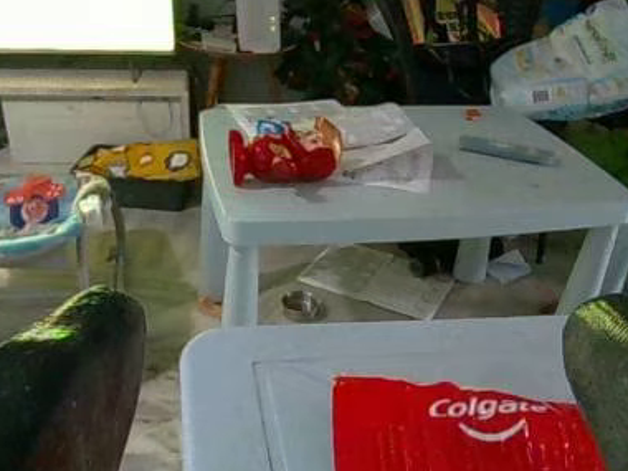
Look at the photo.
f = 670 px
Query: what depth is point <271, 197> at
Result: 105.4 centimeters.
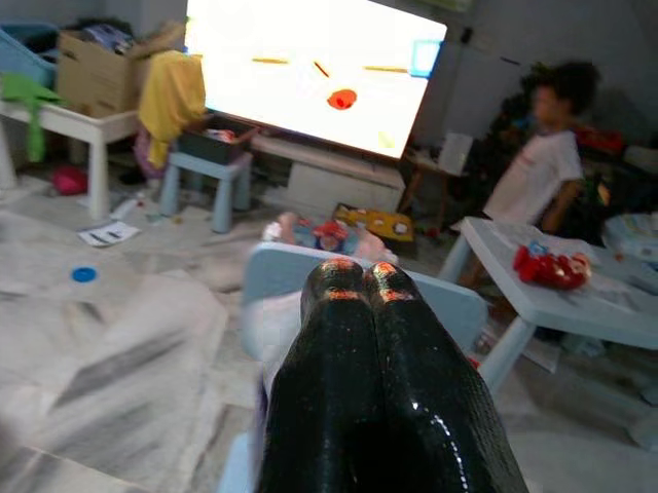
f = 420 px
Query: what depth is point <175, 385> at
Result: 104.5 centimeters.
